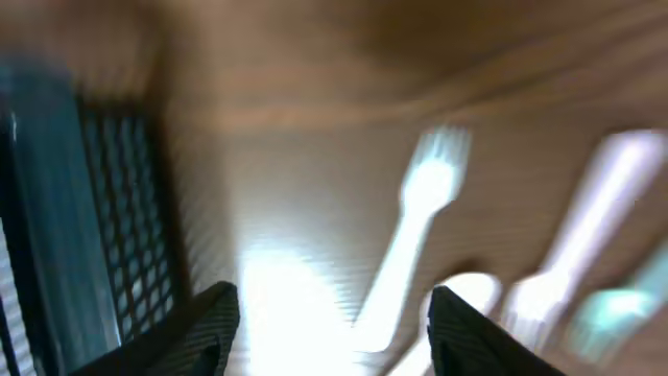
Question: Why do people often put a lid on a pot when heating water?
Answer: A lid keeps heat in, so the water boils faster.

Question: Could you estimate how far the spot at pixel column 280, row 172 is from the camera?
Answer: 22.9cm

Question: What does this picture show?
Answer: It shows light-coloured plastic cutlery on a brown wooden surface, with a black mesh object on the left and dark gripper tips at the bottom.

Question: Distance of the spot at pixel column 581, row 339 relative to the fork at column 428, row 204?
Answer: 14.8cm

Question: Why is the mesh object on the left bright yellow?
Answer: The mesh object on the left is black, not bright yellow.

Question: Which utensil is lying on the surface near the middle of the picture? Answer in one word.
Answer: Fork

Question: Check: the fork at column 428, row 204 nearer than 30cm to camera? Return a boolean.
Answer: true

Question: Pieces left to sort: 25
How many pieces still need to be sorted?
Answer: 25 pieces

